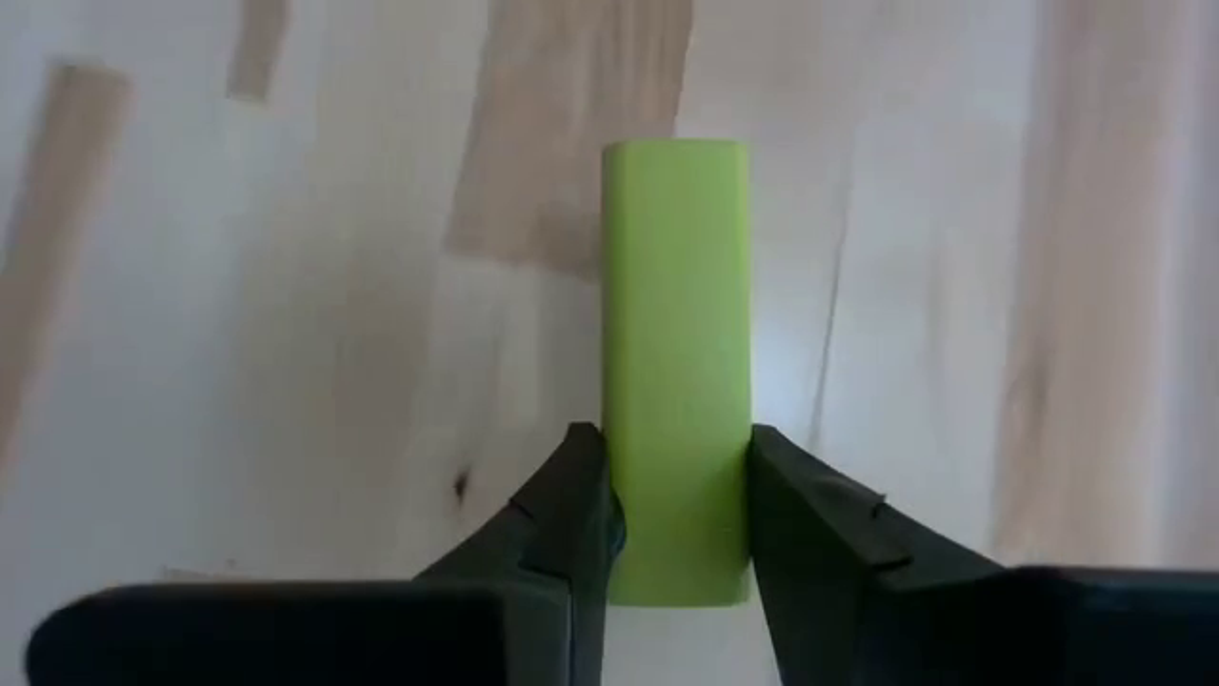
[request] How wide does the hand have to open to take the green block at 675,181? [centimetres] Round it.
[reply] I'd say 2 cm.
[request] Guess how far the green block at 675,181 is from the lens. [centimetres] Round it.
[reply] About 10 cm from the camera.
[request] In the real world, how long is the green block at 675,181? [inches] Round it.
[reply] About 3 in, I think.
